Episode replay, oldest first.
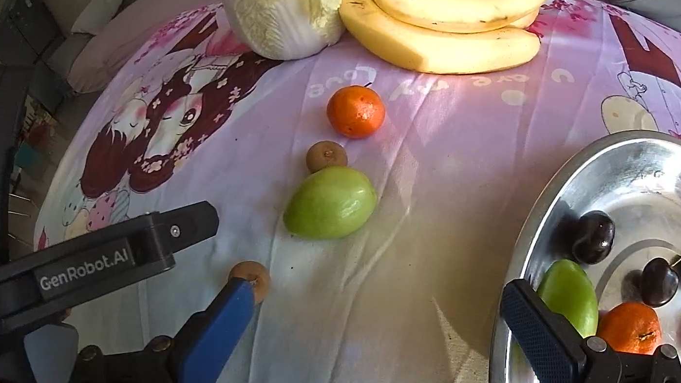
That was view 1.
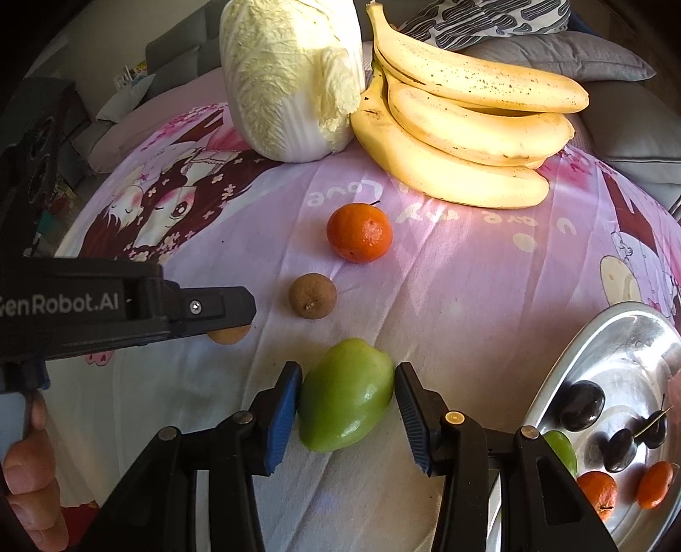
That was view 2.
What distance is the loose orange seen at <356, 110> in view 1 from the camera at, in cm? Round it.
18 centimeters

